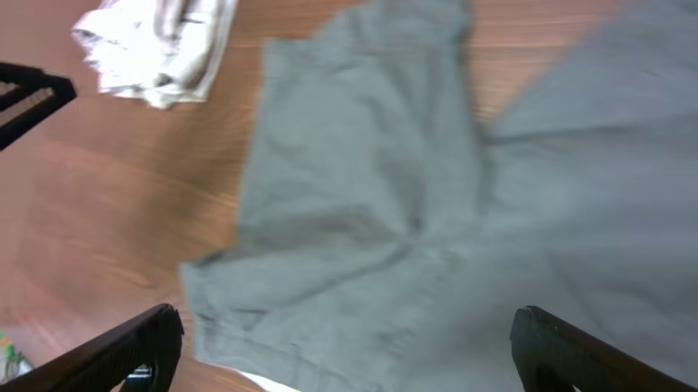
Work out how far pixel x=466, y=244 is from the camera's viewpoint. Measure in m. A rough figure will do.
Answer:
0.33
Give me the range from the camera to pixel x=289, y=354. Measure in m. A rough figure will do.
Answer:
0.41
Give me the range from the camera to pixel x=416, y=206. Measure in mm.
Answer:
360
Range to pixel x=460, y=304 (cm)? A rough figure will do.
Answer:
33
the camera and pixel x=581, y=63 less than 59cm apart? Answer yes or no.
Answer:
yes
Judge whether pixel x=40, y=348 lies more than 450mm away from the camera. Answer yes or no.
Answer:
yes
